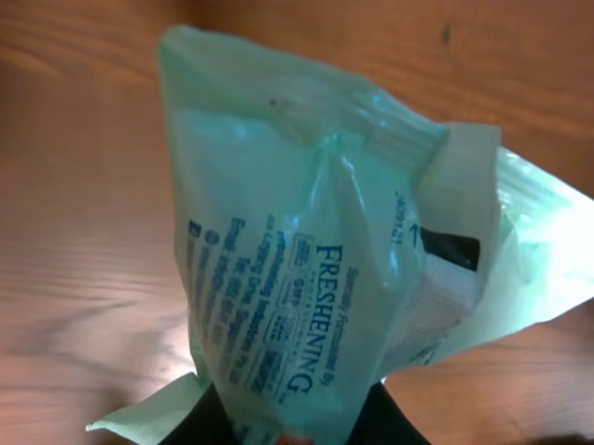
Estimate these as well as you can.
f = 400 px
[request] the depth at the point at (129, 165)?
(1) 20.3 centimeters
(2) 33.3 centimeters
[reply] 2
[request] How far into the scene is the point at (37, 166), counting from the camera?
(1) 51.2 centimeters
(2) 31.4 centimeters
[reply] 2
[request] Quick check: how far is the point at (37, 166) from the point at (128, 52)?
(1) 11.7 centimeters
(2) 25.0 centimeters
[reply] 1
[request] Give the depth of the point at (378, 72) relative to the camera.
(1) 38.3 centimeters
(2) 67.1 centimeters
(3) 205.1 centimeters
(4) 117.3 centimeters
[reply] 1
[request] Estimate the camera's range to the point at (67, 71).
(1) 15.9 centimeters
(2) 60.8 centimeters
(3) 31.1 centimeters
[reply] 3
[request] Estimate the distance from the camera to the point at (350, 27).
(1) 17.4 centimeters
(2) 37.1 centimeters
[reply] 2
